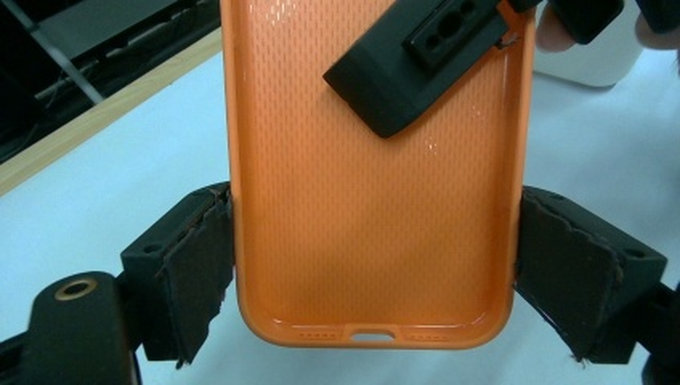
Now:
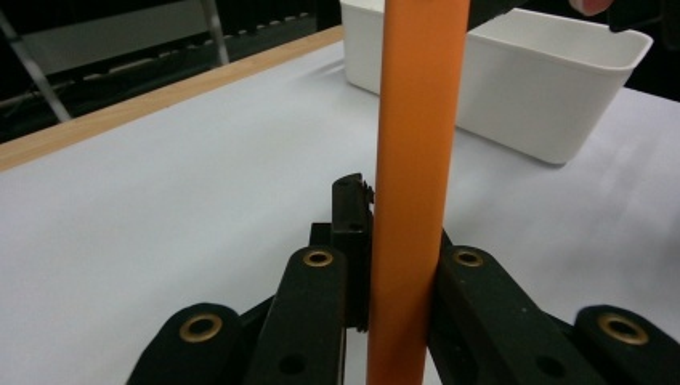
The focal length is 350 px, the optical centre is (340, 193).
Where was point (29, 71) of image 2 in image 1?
[55, 58]
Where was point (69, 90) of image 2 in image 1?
[96, 70]
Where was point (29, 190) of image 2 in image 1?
[59, 191]
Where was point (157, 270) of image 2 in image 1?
hidden
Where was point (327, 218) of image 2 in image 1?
hidden
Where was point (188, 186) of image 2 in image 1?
[200, 168]
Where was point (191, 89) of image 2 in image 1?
[193, 58]
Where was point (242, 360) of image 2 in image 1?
on the gripper
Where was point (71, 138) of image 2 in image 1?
[89, 131]
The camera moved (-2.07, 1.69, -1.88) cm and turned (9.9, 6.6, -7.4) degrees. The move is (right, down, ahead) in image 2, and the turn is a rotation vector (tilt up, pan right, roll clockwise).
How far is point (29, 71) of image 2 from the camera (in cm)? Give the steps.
Match in image 1: (55, 58)
Lens distortion: small
Corrected for the turn = (55, 58) rotated by (-9.9, -6.6, 7.4) degrees = (20, 75)
Shift in x = 20 - 29 = -9 px, too small to triangulate
Estimated depth: about 129.3 cm
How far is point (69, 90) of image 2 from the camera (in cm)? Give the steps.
Match in image 1: (96, 70)
Lens distortion: small
Corrected for the turn = (96, 70) rotated by (-9.9, -6.6, 7.4) degrees = (62, 93)
Shift in x = 62 - 69 = -7 px, too small to triangulate
Estimated depth: about 172.5 cm
